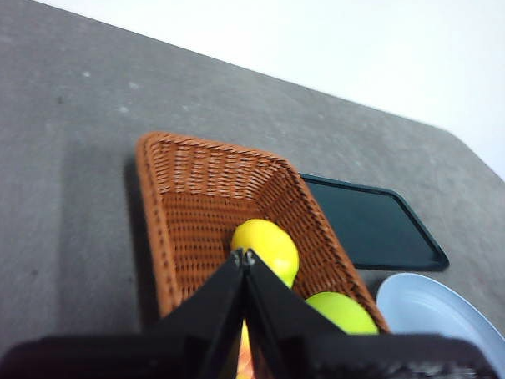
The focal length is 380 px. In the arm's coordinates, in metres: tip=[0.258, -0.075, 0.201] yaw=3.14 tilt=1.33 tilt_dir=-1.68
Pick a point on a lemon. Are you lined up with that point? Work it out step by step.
Lemon: at (264, 246)
Where the gripper would land, going straight down: below the picture
Error right in the picture ~ 0.074 m
Error up in the picture ~ 0.148 m
Picture right, in the arm's axes = (cos(yaw), sin(yaw)) = (cos(3.14), sin(3.14)) = (-1.000, 0.002)
Picture up, in the arm's axes = (-sin(yaw), cos(yaw)) = (-0.002, -1.000)
Move = error right * picture right + error up * picture up = 0.074 * (-1.000, 0.002) + 0.148 * (-0.002, -1.000) = (-0.074, -0.148) m
New position = tip + move = (0.258, -0.075) + (-0.074, -0.148) = (0.184, -0.223) m
Length of the move = sqrt((-0.074)**2 + (-0.148)**2) = 0.165 m
Lined up (within 0.02 m)? 0.165 >= 0.02, so no
